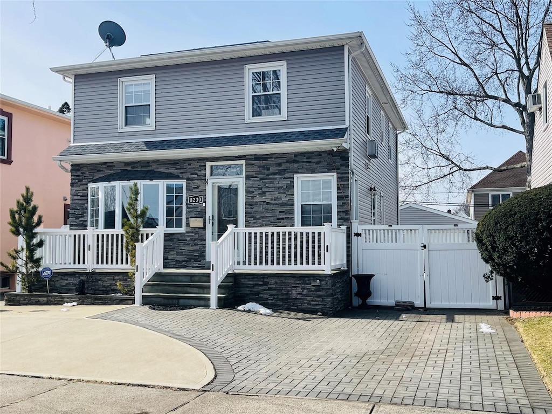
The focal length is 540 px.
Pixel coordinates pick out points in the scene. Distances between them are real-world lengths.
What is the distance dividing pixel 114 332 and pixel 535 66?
65.5ft

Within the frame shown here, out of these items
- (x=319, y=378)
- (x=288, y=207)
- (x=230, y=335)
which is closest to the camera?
(x=319, y=378)

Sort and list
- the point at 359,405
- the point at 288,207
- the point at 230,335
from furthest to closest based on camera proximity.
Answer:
the point at 288,207
the point at 230,335
the point at 359,405

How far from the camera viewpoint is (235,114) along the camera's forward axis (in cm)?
1345

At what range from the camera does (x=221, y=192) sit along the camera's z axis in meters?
13.3

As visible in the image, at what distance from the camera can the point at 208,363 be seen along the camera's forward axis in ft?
21.5

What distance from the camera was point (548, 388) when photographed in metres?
5.34

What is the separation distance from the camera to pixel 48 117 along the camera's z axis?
65.8 feet

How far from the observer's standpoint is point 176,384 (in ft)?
18.7

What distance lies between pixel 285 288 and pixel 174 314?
7.51ft

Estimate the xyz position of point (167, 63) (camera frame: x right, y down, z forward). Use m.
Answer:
(-2.81, -3.72, 13.93)

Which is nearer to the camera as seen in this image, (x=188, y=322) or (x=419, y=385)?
(x=419, y=385)

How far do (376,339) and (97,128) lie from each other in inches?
393

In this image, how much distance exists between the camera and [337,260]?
11.3 meters

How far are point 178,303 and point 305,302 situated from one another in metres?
2.59

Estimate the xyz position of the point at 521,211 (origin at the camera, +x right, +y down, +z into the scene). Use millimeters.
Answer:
(4336, 81, 9508)

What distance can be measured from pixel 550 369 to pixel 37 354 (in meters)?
6.27

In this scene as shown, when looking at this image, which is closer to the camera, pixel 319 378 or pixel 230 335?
pixel 319 378

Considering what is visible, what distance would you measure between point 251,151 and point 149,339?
594 centimetres

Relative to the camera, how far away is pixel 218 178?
13.2 m

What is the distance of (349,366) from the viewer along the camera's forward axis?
21.0ft

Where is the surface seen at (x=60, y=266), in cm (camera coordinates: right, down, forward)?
(-506, 139, 1265)
